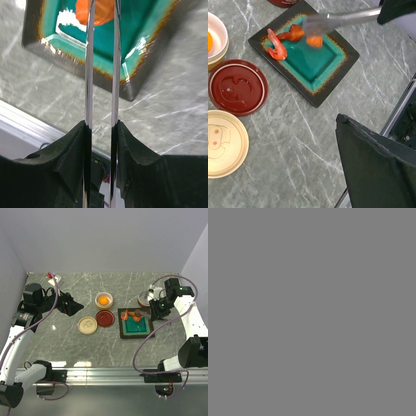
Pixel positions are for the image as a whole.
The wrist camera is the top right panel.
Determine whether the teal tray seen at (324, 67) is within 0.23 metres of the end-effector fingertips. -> no
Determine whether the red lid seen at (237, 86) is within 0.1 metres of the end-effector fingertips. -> no
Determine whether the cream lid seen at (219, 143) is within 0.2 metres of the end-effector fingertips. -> no
